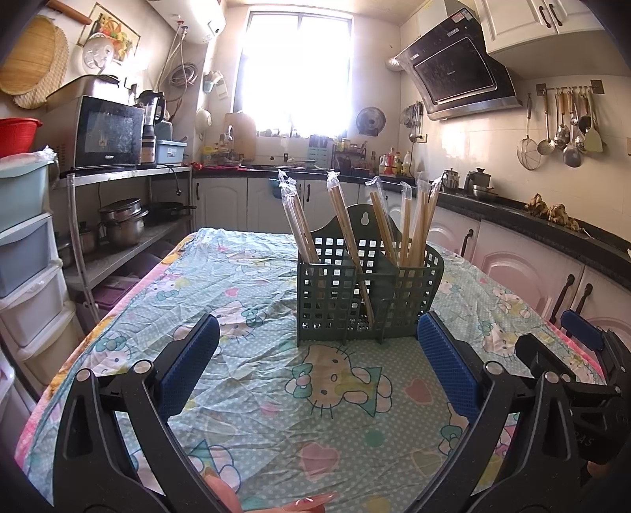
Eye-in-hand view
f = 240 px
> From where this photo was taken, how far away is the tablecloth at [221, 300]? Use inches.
It's about 14.1 in away.
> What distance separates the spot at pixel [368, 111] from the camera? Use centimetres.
204.9 cm, roughly.
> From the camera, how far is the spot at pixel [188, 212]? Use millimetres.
Roughly 1574 mm from the viewpoint.
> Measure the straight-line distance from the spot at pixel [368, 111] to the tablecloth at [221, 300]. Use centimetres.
I get 231.4 cm.
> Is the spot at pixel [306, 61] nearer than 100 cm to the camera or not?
no
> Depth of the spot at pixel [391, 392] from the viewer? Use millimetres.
Looks like 215 mm.
